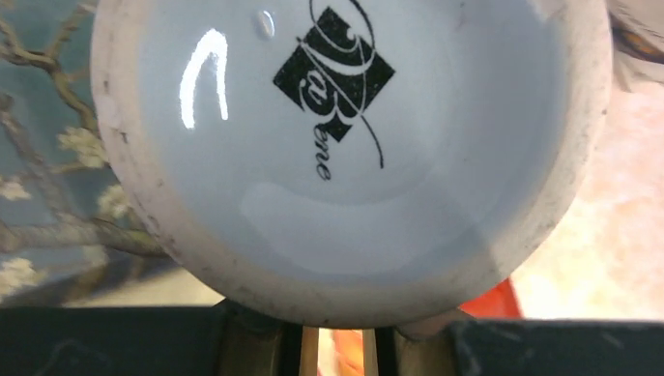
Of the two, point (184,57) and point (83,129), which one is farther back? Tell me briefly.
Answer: Probably point (83,129).
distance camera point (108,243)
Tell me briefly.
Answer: It's 24.1 centimeters away.
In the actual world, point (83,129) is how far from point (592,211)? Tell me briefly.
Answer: Around 40.9 centimeters.
